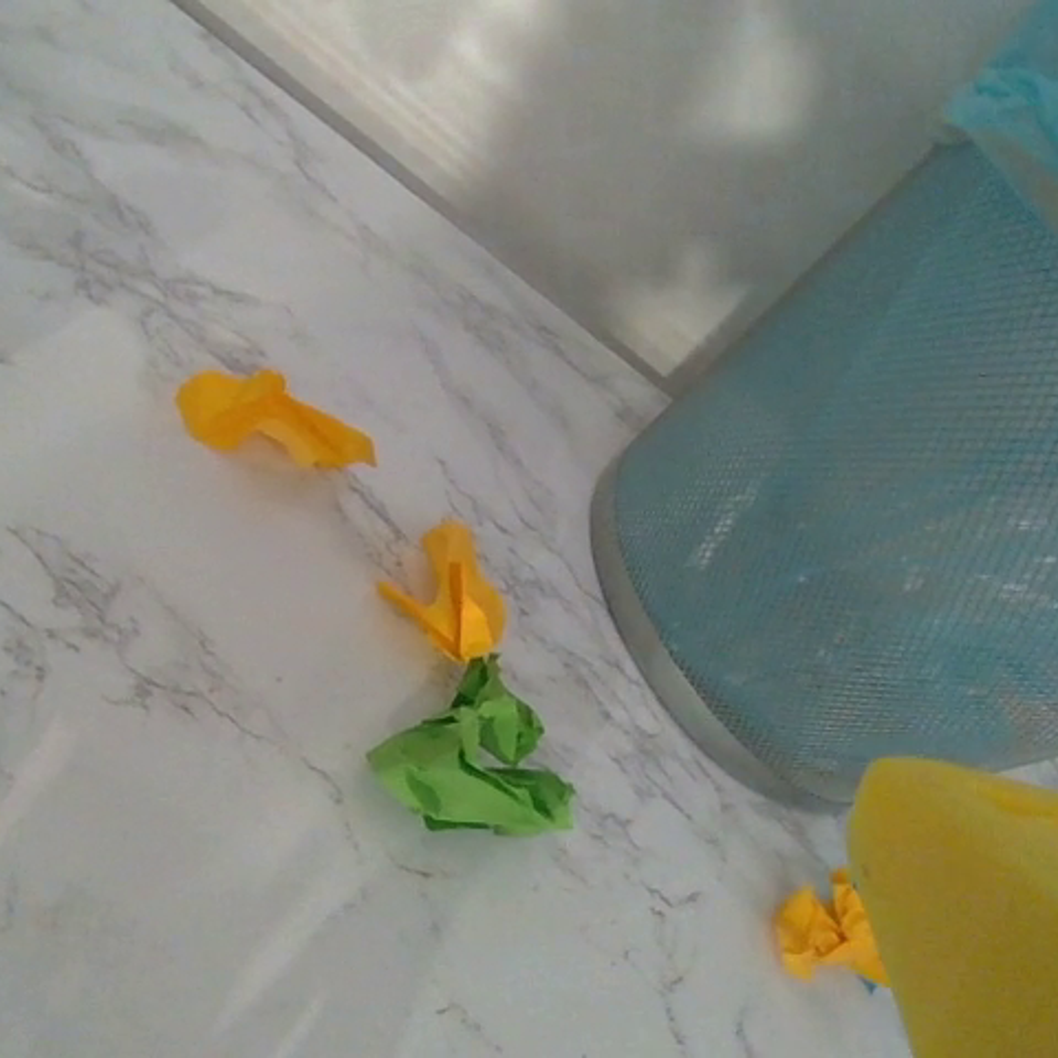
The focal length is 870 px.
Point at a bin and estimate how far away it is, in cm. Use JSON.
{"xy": [900, 486], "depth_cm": 28.8}
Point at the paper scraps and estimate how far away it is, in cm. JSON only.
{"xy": [474, 761], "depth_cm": 26.7}
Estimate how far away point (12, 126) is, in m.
0.355
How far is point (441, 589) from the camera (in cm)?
31.0
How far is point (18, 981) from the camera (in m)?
0.204
